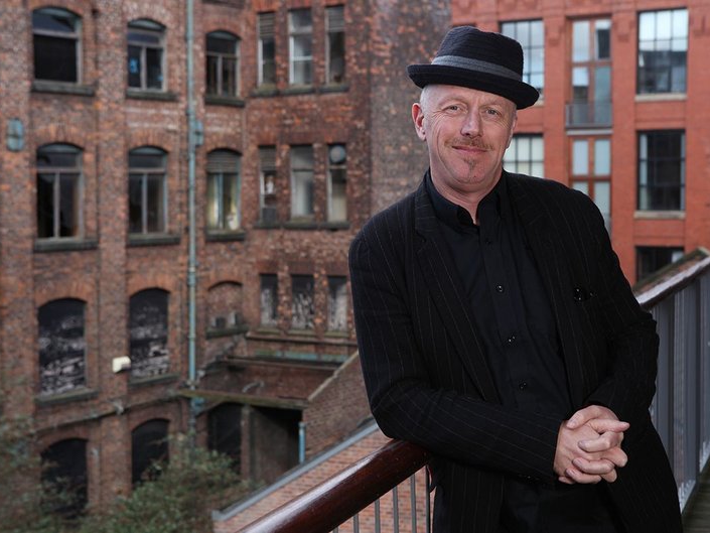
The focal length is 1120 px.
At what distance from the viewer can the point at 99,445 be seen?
80.9ft

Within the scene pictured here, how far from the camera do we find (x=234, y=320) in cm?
2821

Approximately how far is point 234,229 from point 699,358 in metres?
22.9

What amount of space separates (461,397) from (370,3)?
2420cm

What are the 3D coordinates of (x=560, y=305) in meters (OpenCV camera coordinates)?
(0.50, 0.10, 2.70)

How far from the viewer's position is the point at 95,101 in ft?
79.7

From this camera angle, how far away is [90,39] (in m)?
24.0

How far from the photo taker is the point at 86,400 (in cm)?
2441

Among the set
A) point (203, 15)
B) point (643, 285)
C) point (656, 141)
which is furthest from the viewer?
point (656, 141)

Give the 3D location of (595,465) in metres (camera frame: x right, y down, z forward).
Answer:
(0.55, 0.46, 2.55)

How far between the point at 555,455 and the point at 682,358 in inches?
118

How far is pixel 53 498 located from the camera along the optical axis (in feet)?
72.9

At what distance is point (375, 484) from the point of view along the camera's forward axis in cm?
243

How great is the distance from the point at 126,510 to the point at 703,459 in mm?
17453

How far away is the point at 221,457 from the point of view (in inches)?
928

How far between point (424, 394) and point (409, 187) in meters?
25.0

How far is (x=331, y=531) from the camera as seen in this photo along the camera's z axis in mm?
2218

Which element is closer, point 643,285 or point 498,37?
point 498,37

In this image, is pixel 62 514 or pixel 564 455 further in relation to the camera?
pixel 62 514

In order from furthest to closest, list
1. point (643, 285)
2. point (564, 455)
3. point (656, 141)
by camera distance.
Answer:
point (656, 141)
point (643, 285)
point (564, 455)

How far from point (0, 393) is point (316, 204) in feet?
28.7

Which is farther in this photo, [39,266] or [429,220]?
[39,266]

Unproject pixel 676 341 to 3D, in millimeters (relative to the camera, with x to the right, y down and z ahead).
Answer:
(1479, 343, 5134)
